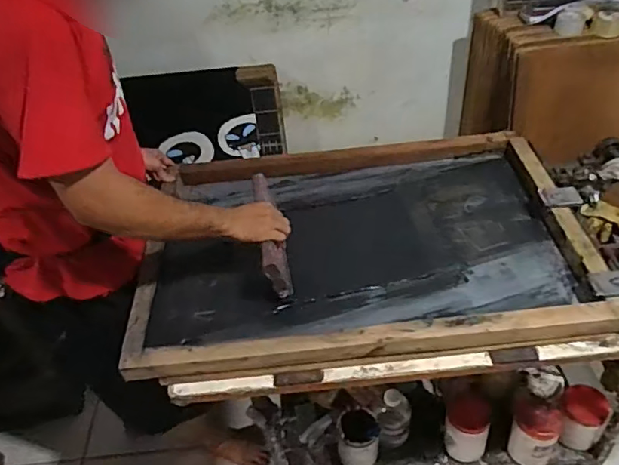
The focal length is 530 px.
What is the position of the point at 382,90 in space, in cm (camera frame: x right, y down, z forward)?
(32.5, -63.1, 232.7)

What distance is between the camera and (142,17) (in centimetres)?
196.4

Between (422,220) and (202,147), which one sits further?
(202,147)

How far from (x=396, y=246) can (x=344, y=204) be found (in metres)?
0.173

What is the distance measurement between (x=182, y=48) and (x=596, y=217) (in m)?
1.642

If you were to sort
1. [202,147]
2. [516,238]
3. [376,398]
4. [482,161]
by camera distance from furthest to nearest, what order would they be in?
[202,147] → [376,398] → [482,161] → [516,238]

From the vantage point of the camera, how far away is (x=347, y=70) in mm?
2285

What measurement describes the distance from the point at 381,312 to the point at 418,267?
142 millimetres

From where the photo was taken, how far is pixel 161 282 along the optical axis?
3.333ft

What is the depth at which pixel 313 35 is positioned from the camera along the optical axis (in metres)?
2.180

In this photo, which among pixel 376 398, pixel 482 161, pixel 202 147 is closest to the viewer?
pixel 482 161

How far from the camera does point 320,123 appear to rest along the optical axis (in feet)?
7.877

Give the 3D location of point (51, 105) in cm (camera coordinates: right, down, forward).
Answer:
(-34.0, -16.8, 69.9)

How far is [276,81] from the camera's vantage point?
7.341 ft

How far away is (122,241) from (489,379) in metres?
0.992

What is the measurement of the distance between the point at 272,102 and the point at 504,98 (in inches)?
37.38

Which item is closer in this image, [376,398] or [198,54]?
[376,398]

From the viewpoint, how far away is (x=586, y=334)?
86.3cm

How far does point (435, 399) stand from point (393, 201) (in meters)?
0.565

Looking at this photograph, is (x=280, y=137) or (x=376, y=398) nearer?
(x=376, y=398)

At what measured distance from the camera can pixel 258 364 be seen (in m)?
0.880

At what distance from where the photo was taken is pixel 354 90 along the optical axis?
91.82 inches

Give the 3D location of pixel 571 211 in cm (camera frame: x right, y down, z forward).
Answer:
(54.4, -4.3, 107.9)
